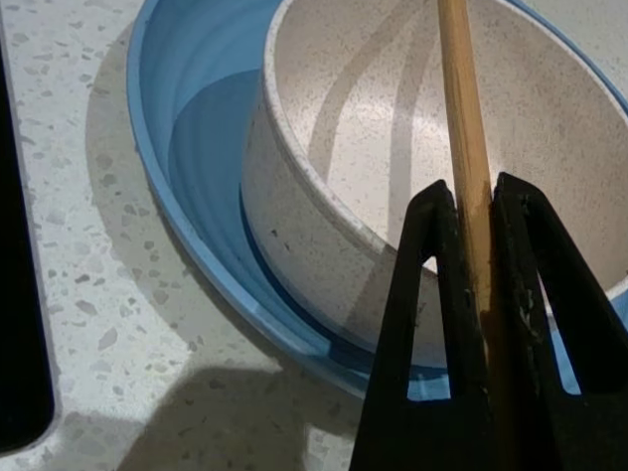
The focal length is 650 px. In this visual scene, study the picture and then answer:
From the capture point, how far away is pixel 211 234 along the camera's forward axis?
0.589ft

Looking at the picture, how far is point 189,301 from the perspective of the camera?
0.582 ft

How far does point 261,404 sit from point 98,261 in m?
0.055

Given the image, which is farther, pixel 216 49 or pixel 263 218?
pixel 216 49

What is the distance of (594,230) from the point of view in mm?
187

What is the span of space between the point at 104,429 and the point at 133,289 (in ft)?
0.119

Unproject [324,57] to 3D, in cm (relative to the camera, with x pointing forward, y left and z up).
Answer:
(19.9, -0.3, 5.5)

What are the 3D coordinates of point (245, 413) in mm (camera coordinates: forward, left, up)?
(165, 17, -44)

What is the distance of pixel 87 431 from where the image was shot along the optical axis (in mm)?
152

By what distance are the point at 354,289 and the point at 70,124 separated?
10.1 centimetres

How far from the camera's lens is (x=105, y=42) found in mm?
216

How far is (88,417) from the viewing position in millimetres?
154

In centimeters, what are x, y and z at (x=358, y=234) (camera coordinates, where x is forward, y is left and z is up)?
(13.5, -0.9, 0.0)

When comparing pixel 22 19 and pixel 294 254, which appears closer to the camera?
pixel 294 254

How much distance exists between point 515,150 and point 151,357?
0.441ft

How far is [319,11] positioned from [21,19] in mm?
92

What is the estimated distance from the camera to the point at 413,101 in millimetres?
225

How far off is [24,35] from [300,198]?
11.6 centimetres

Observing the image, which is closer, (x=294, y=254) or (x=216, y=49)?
(x=294, y=254)

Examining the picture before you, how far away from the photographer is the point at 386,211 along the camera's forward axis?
0.676 feet

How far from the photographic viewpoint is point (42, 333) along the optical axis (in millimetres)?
158
